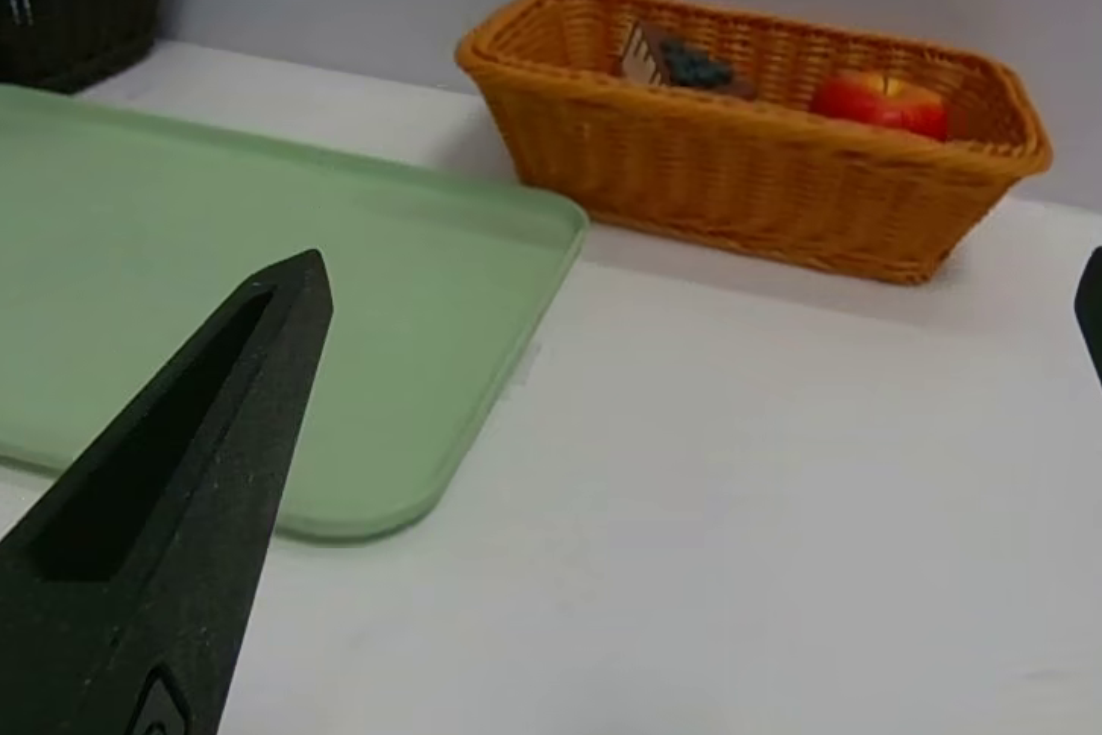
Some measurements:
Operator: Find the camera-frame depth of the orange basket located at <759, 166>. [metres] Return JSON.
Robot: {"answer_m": 0.476}
